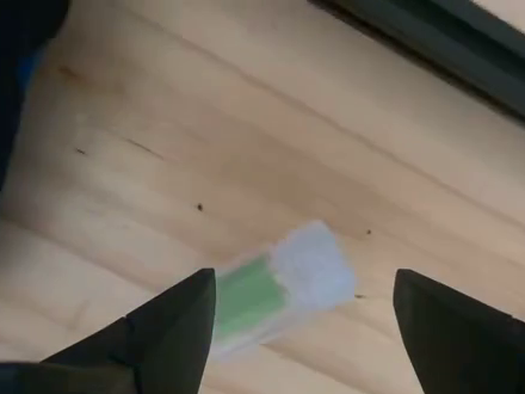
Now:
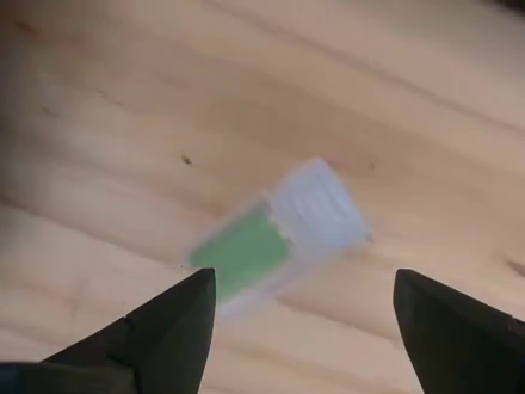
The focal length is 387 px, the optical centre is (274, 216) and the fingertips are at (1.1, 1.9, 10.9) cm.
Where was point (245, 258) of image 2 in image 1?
[243, 303]
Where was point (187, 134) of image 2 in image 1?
[203, 184]
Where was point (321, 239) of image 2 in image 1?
[315, 292]
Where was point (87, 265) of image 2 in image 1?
[89, 291]
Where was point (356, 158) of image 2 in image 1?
[354, 223]
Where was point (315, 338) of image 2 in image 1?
[299, 386]
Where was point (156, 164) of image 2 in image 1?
[171, 207]
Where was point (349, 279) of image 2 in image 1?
[337, 333]
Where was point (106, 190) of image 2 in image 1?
[120, 225]
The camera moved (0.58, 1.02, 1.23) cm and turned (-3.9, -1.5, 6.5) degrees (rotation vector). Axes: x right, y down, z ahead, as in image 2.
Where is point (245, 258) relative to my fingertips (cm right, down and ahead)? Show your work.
Match in image 1: (243, 303)
Lens distortion: small
With the camera's turn undone = (243, 303) rotated by (3.9, 1.5, -6.5) degrees = (262, 278)
Disparity in y = 278 − 258 = 20 px
Pixels from centre = 278 − 216 = 62 px
Depth = (focal length × move down − pixels from centre × move ahead) / disparity = (387 × 1.02 − 62 × 1.23) / 20 = (394.74 − 76.26) / 20 = 318.48 / 20 = 15.9 cm
Right of the camera = (x − centre x) × depth / focal length = (245 − 274) × 15.9 / 387 = -1.2 cm
Down from the camera = (y − centre y) × depth / focal length = (258 − 216) × 15.9 / 387 = 1.7 cm
Offset = (right, down, depth) − fingertips = (-1.2, 1.7, 15.9) − (1.1, 1.9, 10.9) = (-2.3, -0.2, 5.0) cm
Would closing now pinch that exact spot? no
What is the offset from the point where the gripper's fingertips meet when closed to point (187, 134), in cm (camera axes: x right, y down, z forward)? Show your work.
Match in image 1: (203, 184)
Lens distortion: small
With the camera's turn undone = (203, 184) rotated by (3.9, 1.5, -6.5) degrees = (208, 165)
Disparity in y = 165 − 134 = 31 px
Pixels from centre = 165 − 216 = -51 px
Depth = (focal length × move down − pixels from centre × move ahead) / disparity = (387 × 1.02 − (-51) × 1.23) / 31 = (394.74 − (-62.73)) / 31 = 457.47 / 31 = 14.8 cm
Right of the camera = (x − centre x) × depth / focal length = (187 − 274) × 14.8 / 387 = -3.3 cm
Down from the camera = (y − centre y) × depth / focal length = (134 − 216) × 14.8 / 387 = -3.1 cm
Offset = (right, down, depth) − fingertips = (-3.3, -3.1, 14.8) − (1.1, 1.9, 10.9) = (-4.4, -5.0, 3.9) cm
Would closing now pinch that exact spot? no
